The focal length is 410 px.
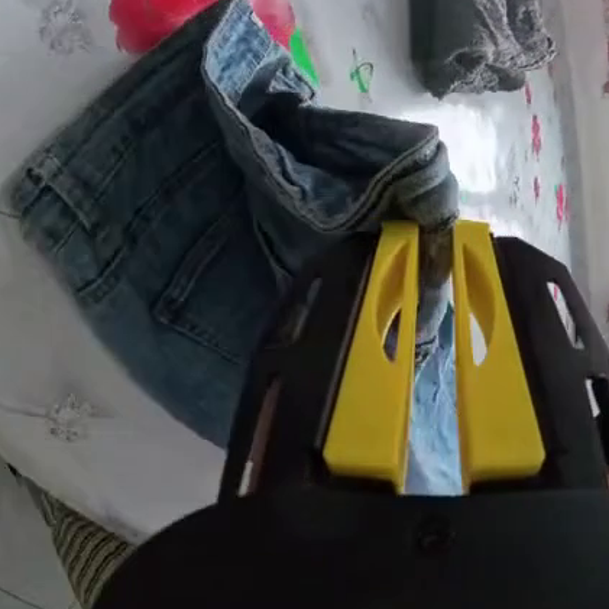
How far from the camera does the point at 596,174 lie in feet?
5.449

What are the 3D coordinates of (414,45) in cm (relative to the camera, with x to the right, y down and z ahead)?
(14.3, -38.2, 50.7)

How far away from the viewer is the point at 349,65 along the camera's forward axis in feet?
1.377

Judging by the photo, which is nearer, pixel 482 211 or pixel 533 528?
pixel 533 528

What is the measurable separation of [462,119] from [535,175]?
2.370 feet

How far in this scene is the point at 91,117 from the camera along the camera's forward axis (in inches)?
9.41

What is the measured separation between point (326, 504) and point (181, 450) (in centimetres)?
30.0

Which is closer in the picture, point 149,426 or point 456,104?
point 149,426

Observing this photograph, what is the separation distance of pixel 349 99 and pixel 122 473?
1.404 ft

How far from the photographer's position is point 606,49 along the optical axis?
1.171 meters

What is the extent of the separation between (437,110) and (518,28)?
22.3cm

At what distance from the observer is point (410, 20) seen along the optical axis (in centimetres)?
49.2

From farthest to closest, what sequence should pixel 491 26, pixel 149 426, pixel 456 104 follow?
pixel 456 104, pixel 491 26, pixel 149 426

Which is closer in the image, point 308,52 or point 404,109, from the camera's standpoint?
point 308,52

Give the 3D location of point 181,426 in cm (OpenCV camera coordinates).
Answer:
(-10.1, 9.6, 32.4)

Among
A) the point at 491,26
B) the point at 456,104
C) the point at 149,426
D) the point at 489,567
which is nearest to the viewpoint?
the point at 489,567

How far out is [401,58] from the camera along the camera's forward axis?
19.49 inches

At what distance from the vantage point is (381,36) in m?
0.453

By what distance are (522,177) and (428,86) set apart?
0.700 m

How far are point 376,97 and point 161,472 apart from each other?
46.5cm

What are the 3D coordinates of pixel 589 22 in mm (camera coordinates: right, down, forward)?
(1150, -1199, 1143)

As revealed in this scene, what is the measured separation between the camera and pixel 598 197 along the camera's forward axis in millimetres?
1751

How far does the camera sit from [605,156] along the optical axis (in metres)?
1.568
